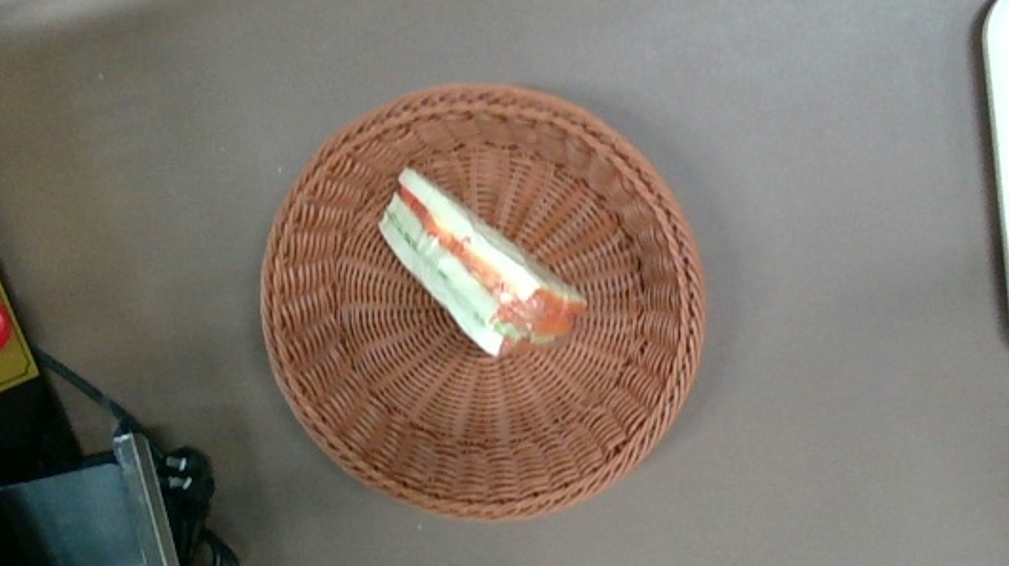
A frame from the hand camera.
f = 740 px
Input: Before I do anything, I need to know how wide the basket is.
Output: 29.1cm
